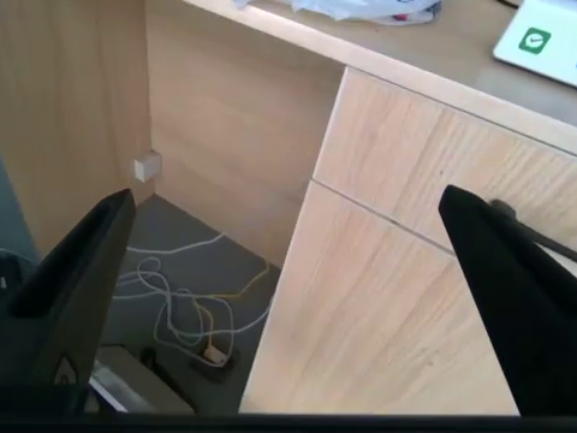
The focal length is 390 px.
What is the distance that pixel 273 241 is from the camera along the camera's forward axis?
4.376ft

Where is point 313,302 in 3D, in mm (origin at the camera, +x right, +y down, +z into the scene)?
(35, 124, 570)

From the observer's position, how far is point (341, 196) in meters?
0.425

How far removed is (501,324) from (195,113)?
1192mm

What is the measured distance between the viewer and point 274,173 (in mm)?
1175

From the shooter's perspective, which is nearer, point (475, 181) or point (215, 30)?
point (475, 181)

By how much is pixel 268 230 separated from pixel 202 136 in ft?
1.227

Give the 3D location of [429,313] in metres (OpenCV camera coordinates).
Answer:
(0.164, 0.113, 0.468)

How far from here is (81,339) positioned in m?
0.081

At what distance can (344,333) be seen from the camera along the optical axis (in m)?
0.580

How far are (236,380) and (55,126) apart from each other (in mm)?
867

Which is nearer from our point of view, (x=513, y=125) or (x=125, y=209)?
(x=125, y=209)

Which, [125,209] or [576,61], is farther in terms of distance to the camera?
[576,61]

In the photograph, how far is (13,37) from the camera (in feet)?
2.635

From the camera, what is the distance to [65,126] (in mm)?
1028

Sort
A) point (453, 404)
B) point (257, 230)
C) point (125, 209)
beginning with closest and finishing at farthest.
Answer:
point (125, 209), point (453, 404), point (257, 230)

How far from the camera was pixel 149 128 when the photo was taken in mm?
1314

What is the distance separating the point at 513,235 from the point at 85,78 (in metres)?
1.151

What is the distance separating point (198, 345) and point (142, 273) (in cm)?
32.4

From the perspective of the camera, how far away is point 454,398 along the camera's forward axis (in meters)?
0.541

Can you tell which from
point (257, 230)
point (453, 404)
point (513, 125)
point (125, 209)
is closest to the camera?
point (125, 209)

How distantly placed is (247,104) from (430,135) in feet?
2.648

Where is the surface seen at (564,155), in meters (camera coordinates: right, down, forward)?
(0.205, -0.045, 0.304)
